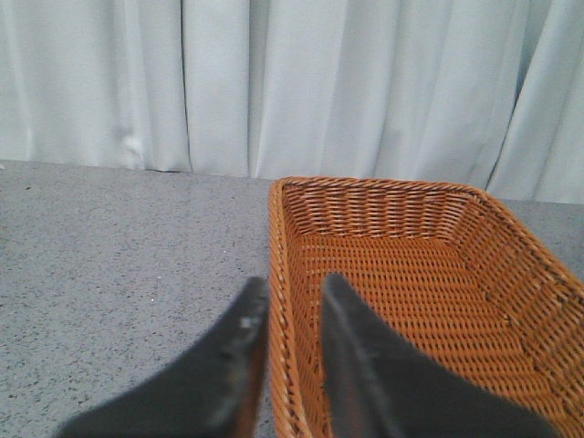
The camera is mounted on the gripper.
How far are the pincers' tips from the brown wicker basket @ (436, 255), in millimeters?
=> 387 mm.
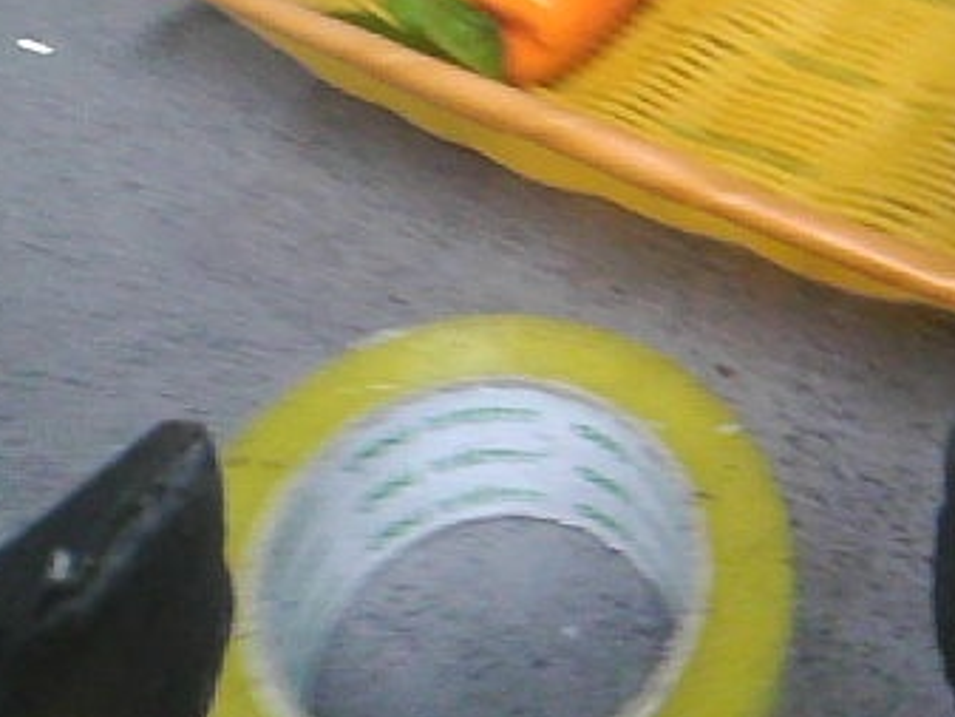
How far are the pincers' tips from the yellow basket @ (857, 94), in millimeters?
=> 301 mm.
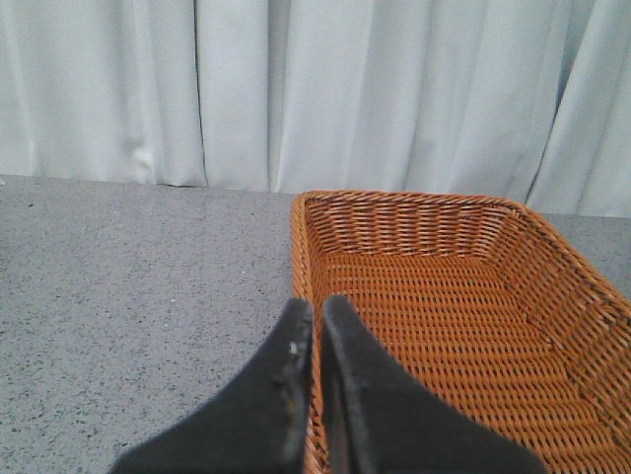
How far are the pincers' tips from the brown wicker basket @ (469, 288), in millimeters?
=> 365 mm.
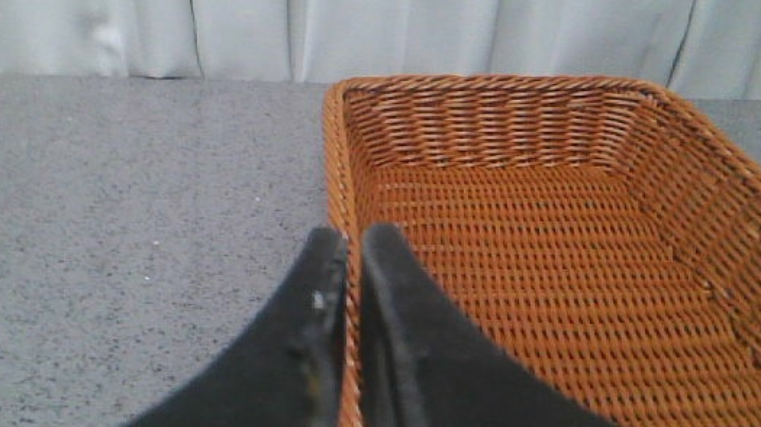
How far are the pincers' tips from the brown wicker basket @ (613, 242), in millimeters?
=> 349 mm.
